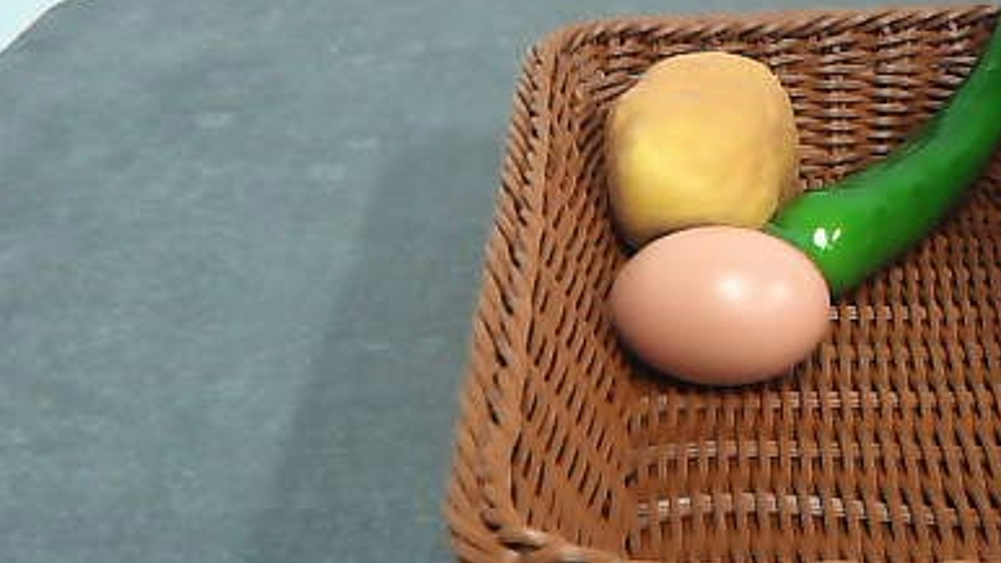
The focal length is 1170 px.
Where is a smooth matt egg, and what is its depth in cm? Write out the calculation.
Position in the image: (722, 307)
Opposite edges: (613, 306), (828, 306)
Span in the image = 828 - 613 = 215 px
Actual span ≈ 5.8 cm
Distance = focal length * actual span / span in the image = 1170 * 5.8 / 215 = 31.6 cm
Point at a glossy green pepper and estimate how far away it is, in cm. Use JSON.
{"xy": [854, 224], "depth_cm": 35.3}
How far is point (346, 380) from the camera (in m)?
0.358
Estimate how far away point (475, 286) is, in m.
0.402
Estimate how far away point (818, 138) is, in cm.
43.7
